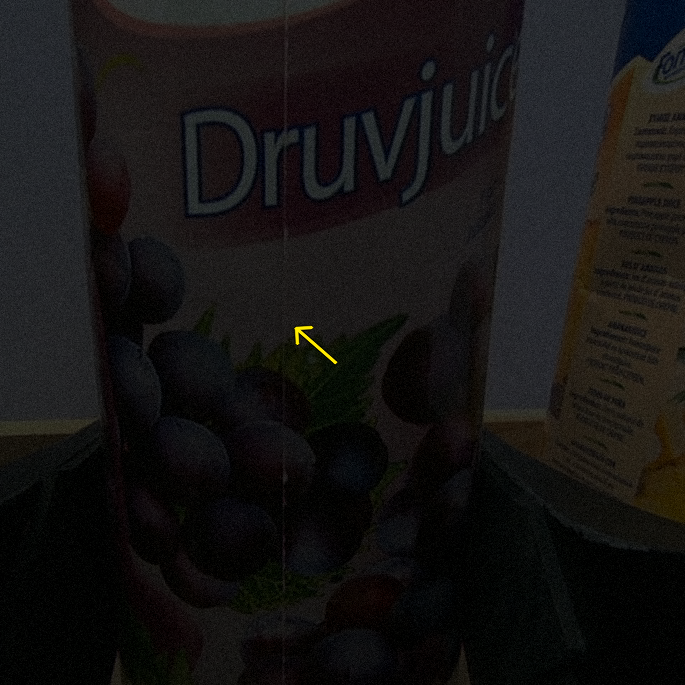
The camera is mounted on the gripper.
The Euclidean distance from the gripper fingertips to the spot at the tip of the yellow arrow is 81 millimeters.
